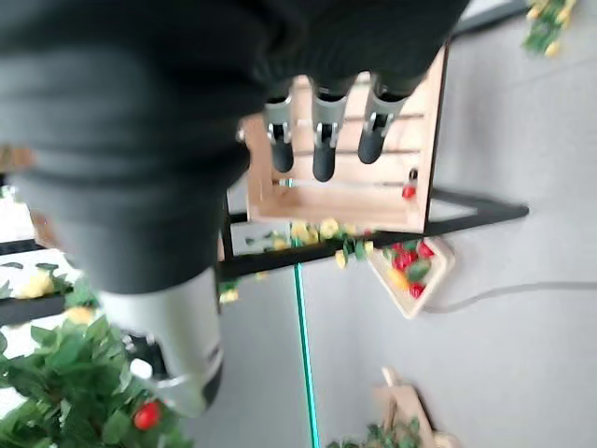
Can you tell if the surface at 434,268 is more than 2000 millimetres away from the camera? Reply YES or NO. NO
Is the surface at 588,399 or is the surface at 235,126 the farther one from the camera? the surface at 588,399
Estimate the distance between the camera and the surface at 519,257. approximately 851 millimetres
